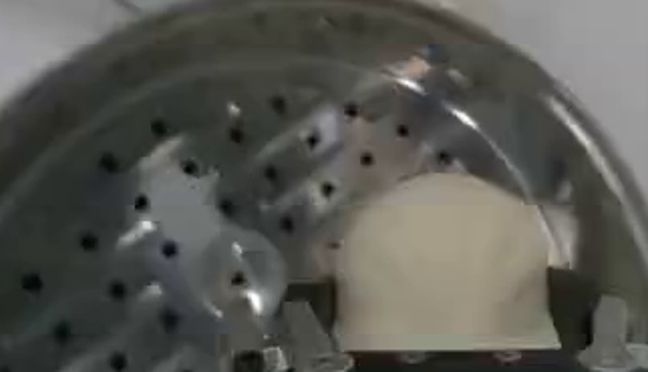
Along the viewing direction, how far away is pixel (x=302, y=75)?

Roughly 32 cm from the viewpoint.

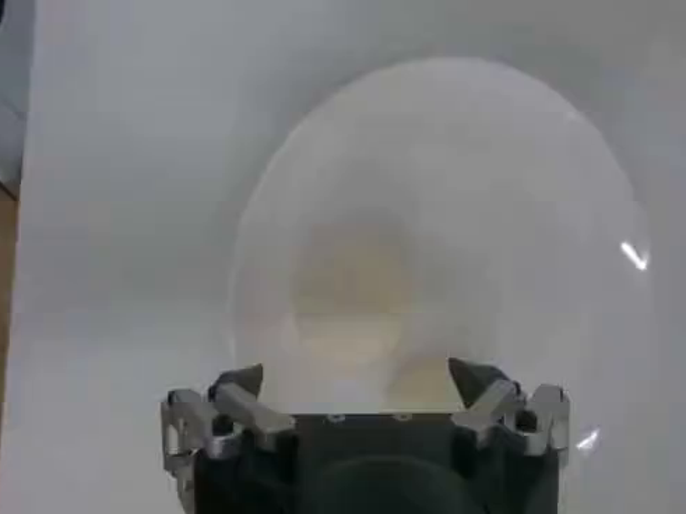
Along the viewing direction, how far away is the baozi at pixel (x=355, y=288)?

Roughly 31 cm from the viewpoint.

